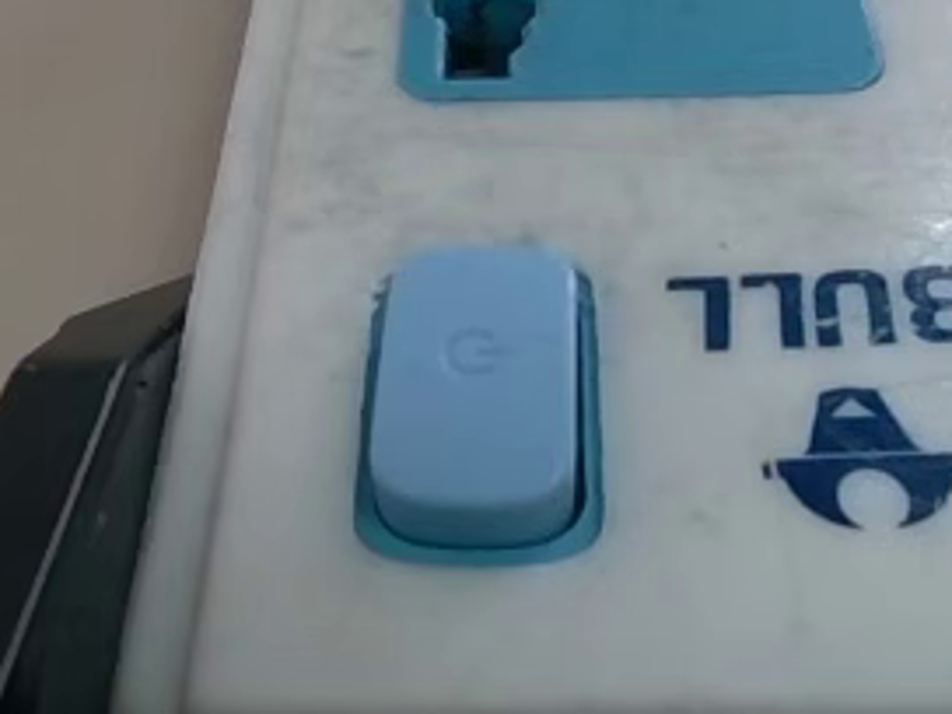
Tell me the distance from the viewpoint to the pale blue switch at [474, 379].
7.4 centimetres

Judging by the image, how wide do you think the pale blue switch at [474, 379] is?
1.1 centimetres

